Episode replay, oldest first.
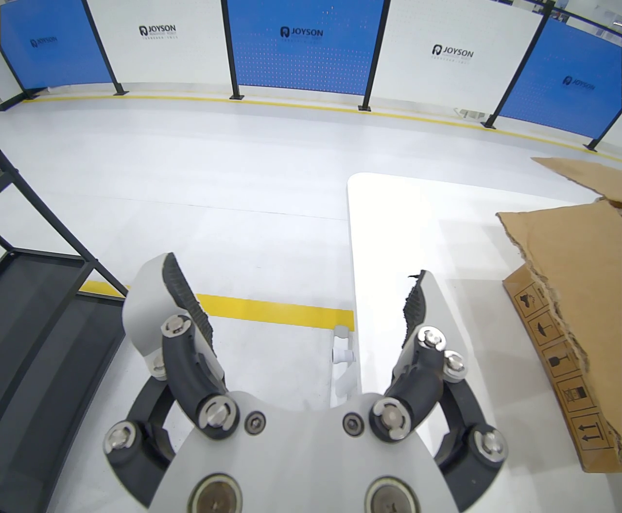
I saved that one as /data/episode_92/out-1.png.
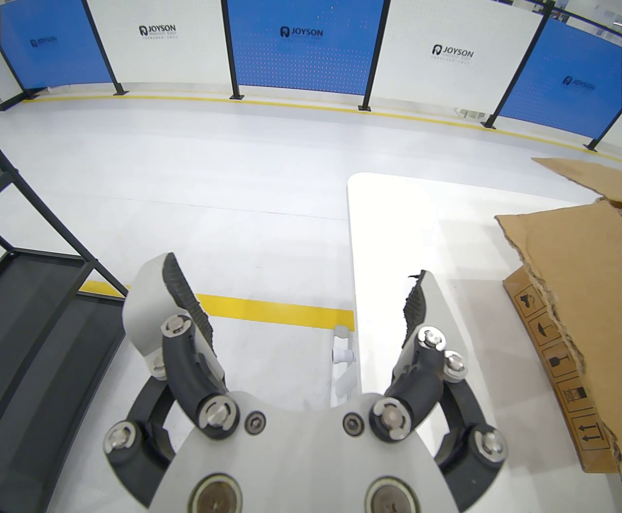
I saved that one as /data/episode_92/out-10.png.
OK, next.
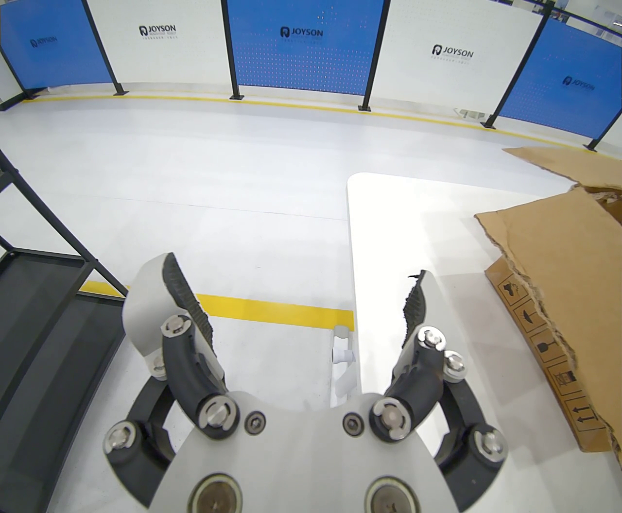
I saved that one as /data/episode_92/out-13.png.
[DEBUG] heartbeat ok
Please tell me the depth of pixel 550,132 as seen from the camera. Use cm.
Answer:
237
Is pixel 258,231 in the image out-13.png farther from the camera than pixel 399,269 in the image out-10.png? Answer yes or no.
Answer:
yes
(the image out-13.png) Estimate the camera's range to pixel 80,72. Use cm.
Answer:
225
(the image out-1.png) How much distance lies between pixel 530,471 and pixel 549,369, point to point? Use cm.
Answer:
11
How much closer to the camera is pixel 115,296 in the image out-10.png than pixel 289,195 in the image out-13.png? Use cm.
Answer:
54
